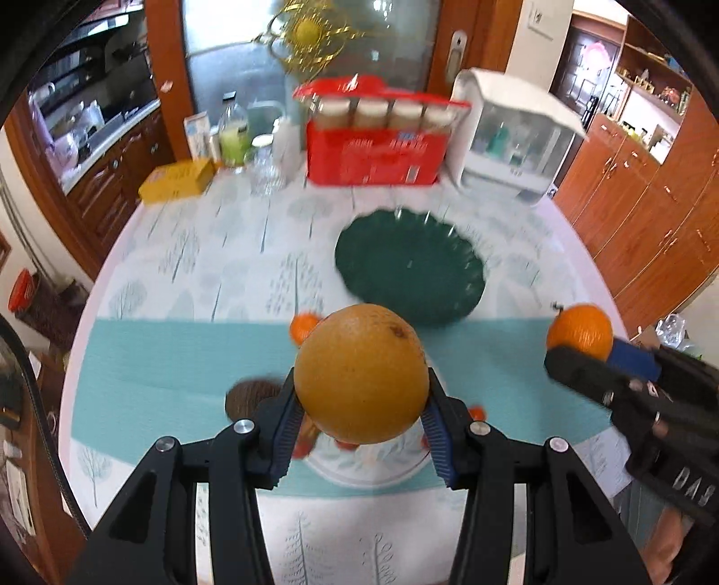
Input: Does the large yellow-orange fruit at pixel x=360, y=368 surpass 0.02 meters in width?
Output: Yes.
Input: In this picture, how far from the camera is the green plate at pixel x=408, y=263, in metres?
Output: 0.439 meters.
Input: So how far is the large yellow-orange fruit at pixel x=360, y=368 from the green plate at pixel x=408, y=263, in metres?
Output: 0.375 meters.
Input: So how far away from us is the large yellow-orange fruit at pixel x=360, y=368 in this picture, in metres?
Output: 0.083 meters.
